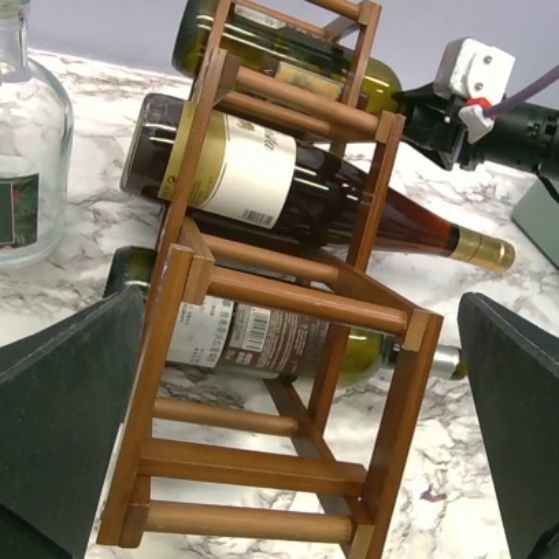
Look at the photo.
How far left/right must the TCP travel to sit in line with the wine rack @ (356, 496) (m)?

0.024 m right

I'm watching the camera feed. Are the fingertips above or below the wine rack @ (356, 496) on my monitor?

above

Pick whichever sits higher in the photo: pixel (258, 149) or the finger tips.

pixel (258, 149)

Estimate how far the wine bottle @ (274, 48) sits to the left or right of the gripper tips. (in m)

0.035 m left

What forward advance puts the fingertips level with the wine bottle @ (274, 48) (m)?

0.337 m

